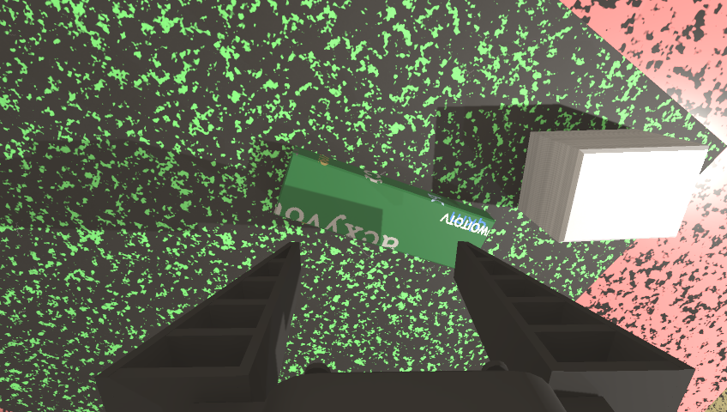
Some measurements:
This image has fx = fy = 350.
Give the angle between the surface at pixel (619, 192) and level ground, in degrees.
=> 0°
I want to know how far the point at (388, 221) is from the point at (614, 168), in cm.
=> 9 cm
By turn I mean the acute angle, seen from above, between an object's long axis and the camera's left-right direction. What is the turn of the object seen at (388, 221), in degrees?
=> 20°
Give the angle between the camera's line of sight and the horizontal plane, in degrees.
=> 67°
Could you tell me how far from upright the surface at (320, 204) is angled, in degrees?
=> 90°
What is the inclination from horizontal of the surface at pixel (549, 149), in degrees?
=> 90°
